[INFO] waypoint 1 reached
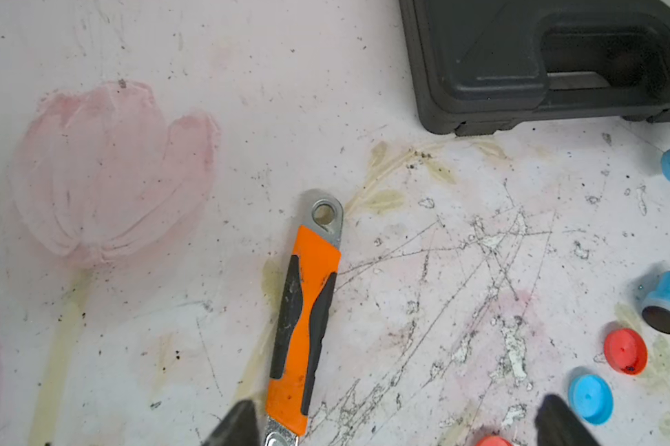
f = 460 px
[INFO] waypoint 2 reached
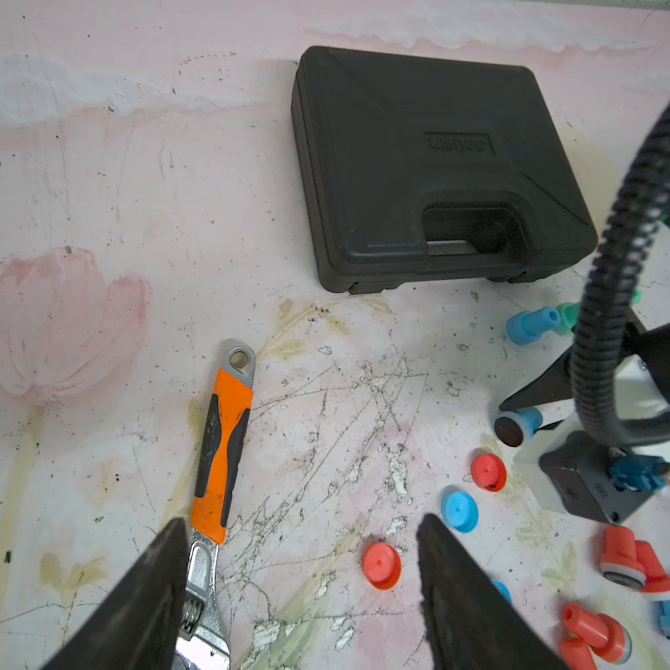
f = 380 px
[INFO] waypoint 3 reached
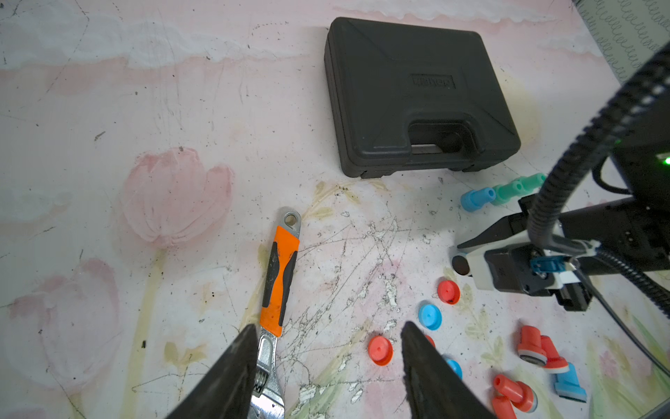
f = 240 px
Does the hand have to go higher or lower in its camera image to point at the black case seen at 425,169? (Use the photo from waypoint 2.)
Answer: up
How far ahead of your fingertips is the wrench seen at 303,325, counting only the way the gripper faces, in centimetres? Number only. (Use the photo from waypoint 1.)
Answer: 13
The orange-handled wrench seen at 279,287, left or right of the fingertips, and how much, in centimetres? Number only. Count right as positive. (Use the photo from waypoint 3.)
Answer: -5
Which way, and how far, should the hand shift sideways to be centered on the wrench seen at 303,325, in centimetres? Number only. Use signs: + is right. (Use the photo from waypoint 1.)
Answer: -5
